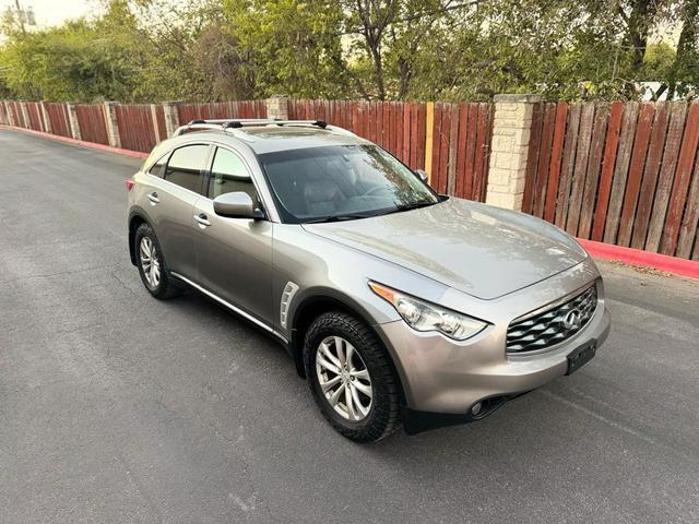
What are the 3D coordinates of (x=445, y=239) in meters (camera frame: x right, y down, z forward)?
(0.58, -0.14, 2.97)

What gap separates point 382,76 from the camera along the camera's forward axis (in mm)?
14406

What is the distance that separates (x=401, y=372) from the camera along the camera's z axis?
8.02 ft

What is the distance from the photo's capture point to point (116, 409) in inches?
127

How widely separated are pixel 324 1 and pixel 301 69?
1.95m

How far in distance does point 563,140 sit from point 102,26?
88.7ft

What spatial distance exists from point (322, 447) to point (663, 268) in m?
4.85

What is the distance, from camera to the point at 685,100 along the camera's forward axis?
18.4 feet

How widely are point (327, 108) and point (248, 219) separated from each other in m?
7.64

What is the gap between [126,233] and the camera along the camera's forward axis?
7.52 meters

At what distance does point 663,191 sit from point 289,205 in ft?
15.8

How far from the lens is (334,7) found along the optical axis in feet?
41.7

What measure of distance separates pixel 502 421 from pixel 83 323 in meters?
3.73

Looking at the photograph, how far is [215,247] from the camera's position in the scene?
3775 mm

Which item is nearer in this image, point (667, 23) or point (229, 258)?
point (229, 258)

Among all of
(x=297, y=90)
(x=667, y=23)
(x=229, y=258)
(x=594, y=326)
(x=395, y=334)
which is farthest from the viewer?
(x=297, y=90)

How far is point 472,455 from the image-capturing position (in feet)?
9.07

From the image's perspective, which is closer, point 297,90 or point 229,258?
point 229,258

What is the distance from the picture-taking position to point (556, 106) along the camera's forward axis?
657 cm

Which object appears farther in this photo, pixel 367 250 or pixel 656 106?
pixel 656 106

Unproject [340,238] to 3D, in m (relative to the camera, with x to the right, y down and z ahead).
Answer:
(-0.06, -0.14, 2.95)

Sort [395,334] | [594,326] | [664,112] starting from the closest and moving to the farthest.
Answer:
1. [395,334]
2. [594,326]
3. [664,112]

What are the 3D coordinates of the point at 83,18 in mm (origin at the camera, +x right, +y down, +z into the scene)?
(-18127, -16638, 33469)
